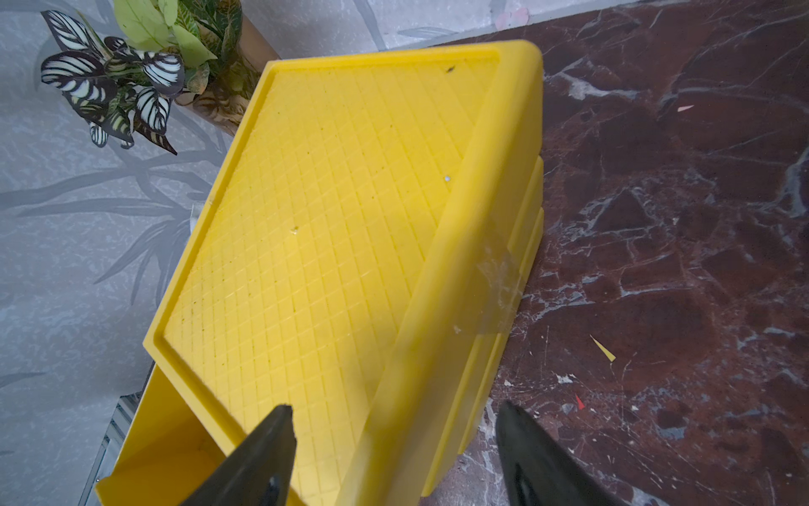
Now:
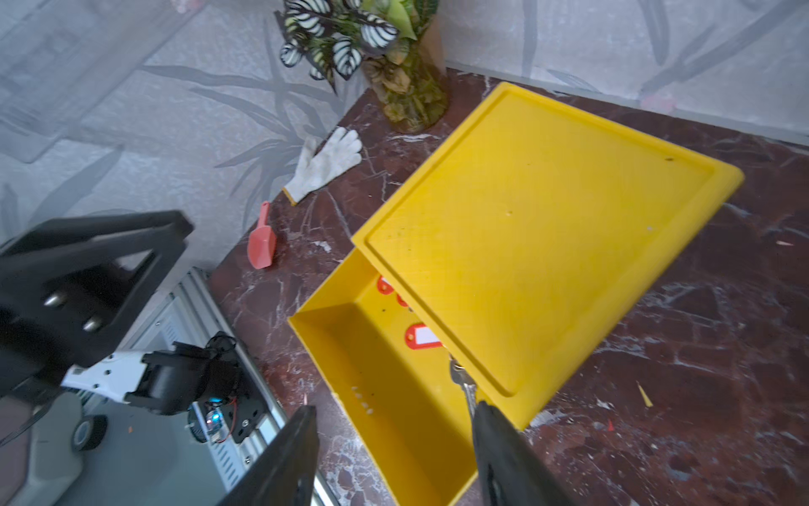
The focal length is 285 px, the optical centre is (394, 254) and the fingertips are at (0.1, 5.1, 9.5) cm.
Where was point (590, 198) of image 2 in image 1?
[376, 165]
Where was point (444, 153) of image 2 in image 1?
[222, 179]
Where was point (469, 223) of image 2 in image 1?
[258, 262]
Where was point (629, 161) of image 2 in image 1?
[409, 95]
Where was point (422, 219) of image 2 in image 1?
[212, 279]
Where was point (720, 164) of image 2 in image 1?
[504, 48]
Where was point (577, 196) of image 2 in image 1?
[362, 169]
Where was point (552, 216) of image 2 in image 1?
[340, 212]
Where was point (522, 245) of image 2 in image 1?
[314, 268]
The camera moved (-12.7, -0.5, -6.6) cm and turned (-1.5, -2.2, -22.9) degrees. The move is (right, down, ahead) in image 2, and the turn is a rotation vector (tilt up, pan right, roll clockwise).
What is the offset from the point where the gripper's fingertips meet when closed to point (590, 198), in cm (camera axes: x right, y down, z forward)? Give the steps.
Match in image 1: (376, 165)
Lens distortion: small
Corrected for the turn = (376, 165) rotated by (1.5, 2.2, 22.9) degrees = (424, 159)
Disparity in x = 424 − 590 = -166 px
Pixels from centre = 424 − 394 = 30 px
Depth = (focal length × move right − pixels from centre × move ahead) / disparity = (285 × (-12.7) − 30 × (-6.6)) / (-166) = (-3619.5 − (-198)) / (-166) = -3421.5 / (-166) = 20.6 cm
Right of the camera ≈ 14.3 cm
Down from the camera ≈ -3.8 cm
Offset = (right, down, depth) − fingertips = (14.3, -3.8, 20.6) − (0.1, 5.1, 9.5) = (14.2, -8.9, 11.1) cm
Between the fingers? no
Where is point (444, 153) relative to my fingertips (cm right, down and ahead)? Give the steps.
Match in image 1: (222, 179)
Lens distortion: small
Corrected for the turn = (222, 179) rotated by (1.5, 2.2, 22.9) degrees = (278, 114)
Disparity in x = 278 − 444 = -166 px
Pixels from centre = 278 − 394 = -116 px
Depth = (focal length × move right − pixels from centre × move ahead) / disparity = (285 × (-12.7) − (-116) × (-6.6)) / (-166) = (-3619.5 − 765.6) / (-166) = -4385.1 / (-166) = 26.4 cm
Right of the camera ≈ 4.6 cm
Down from the camera ≈ -8.8 cm
Offset = (right, down, depth) − fingertips = (4.6, -8.8, 26.4) − (0.1, 5.1, 9.5) = (4.5, -13.9, 16.9) cm
Between the fingers? no
